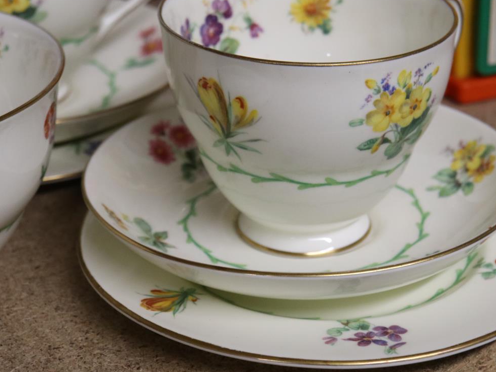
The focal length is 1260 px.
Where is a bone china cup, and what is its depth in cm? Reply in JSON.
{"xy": [307, 93], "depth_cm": 36.6}
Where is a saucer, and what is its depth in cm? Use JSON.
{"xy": [357, 319], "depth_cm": 38.2}
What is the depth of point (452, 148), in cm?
45.9
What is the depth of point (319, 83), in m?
0.36
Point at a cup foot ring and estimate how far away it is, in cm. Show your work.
Position in the image: (300, 240)
Endpoints: (237, 232), (364, 238)
Apparent span = sqrt((364 - 237)^2 + (238 - 232)^2) = 127 px
Physical span: about 4.2 cm
Depth = focal length * physical span / apparent span = 1260 * 4.2 / 127 = 41.7 cm
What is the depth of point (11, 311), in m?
0.40
